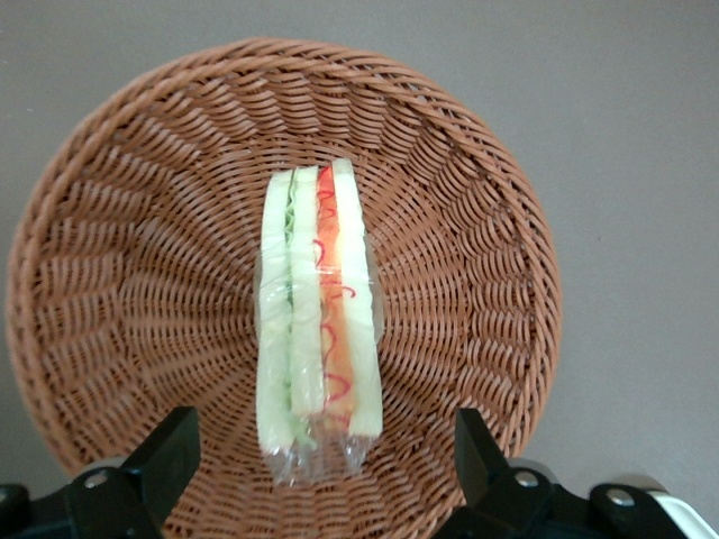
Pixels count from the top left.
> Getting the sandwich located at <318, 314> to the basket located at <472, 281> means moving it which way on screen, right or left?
right
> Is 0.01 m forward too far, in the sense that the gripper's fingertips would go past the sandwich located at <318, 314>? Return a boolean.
false
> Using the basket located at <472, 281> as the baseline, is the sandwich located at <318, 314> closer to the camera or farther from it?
closer
